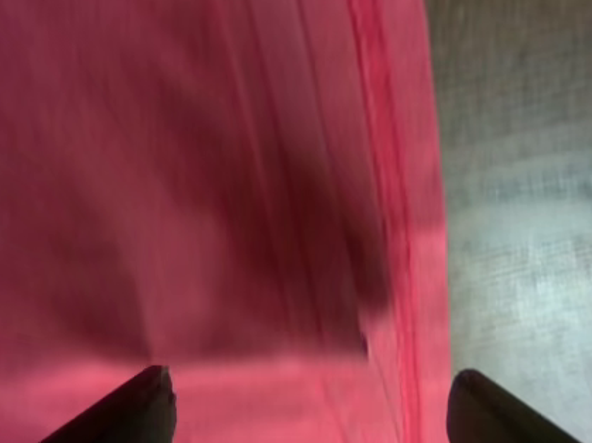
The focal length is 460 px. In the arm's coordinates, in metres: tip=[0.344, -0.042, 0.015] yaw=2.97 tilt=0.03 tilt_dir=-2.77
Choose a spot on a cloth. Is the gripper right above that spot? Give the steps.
Cloth: pixel (153, 201)
Where the gripper would land: (308, 326)
Gap right in the image ≈ -0.034 m
Gap up in the image ≈ 0.034 m
Image right, in the arm's axes = (cos(yaw), sin(yaw)) = (cos(2.97), sin(2.97)) = (-0.985, 0.171)
Image up, in the arm's axes = (-sin(yaw), cos(yaw)) = (-0.171, -0.985)
Move = gap right * image right + gap up * image up = -0.034 * (-0.985, 0.171) + 0.034 * (-0.171, -0.985) = (0.028, -0.039) m
Goal = tip + move = (0.344, -0.042) + (0.028, -0.039) = (0.372, -0.081) m
Distance to move = sqrt(0.028^2 + (-0.039)^2) = 0.048 m
Lined up (within 0.02 m)? 0.048 >= 0.02, so no
